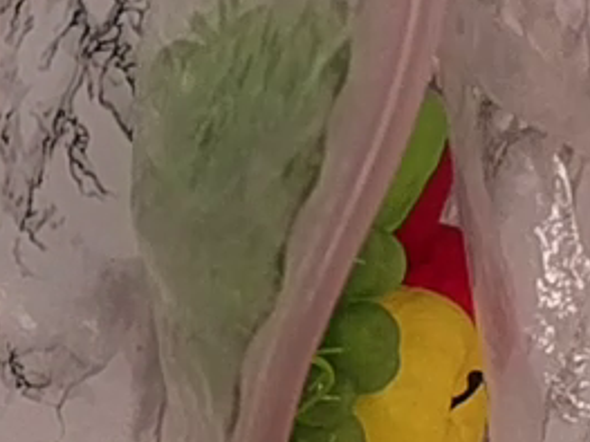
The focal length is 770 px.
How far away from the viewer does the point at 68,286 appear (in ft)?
0.911

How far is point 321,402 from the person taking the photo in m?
0.227

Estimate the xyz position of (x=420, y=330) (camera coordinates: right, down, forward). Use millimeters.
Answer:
(40, 35, 242)

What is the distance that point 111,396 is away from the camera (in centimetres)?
28.9

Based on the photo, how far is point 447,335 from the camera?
250mm

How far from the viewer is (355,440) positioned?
8.95 inches

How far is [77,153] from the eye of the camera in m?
0.278

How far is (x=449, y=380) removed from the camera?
0.245m

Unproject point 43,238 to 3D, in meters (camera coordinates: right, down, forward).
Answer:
(-0.092, 0.007, 0.272)

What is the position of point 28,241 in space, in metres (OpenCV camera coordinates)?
(-0.096, 0.008, 0.268)

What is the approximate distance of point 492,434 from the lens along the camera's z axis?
0.421 m

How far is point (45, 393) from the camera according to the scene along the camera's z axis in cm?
27.4
